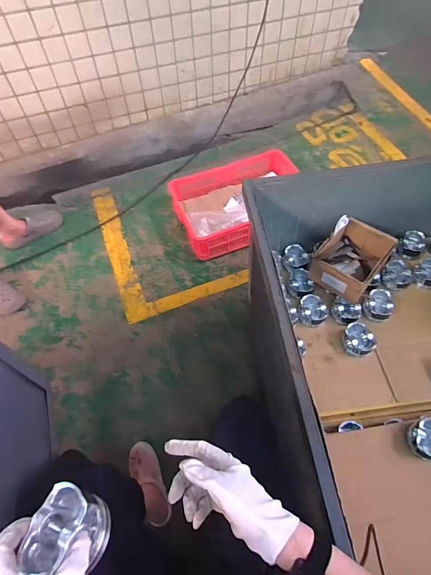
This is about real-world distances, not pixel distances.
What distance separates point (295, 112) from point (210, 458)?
7.008 ft

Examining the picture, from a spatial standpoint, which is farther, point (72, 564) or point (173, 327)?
point (173, 327)

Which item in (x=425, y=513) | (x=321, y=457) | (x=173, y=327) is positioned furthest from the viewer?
(x=173, y=327)

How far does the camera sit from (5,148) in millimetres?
1847

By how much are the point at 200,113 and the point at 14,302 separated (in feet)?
4.788

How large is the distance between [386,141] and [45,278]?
1877mm

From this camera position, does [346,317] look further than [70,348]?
No

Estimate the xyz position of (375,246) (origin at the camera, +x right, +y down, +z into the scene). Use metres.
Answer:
(0.437, -0.112, 0.918)

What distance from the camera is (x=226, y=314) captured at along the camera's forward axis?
1446 millimetres

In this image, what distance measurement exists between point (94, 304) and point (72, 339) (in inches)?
7.07

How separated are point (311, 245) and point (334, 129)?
1224 millimetres

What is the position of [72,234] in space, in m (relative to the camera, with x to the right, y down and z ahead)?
(-0.708, -0.260, 1.656)

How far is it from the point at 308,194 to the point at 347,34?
1657mm

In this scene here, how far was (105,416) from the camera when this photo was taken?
116.5 centimetres

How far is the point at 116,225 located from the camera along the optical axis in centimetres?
167.8

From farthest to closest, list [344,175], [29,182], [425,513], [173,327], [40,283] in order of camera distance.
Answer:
[29,182] > [40,283] > [173,327] > [344,175] > [425,513]

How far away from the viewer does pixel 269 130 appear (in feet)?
6.274

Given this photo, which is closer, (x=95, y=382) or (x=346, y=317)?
(x=346, y=317)

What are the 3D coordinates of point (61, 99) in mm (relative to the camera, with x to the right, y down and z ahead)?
(-804, -982, 1765)

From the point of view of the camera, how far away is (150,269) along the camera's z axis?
1528 millimetres

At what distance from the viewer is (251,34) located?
1.776 meters

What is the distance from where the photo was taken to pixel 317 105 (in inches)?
81.22

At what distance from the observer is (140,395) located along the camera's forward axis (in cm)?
118.7
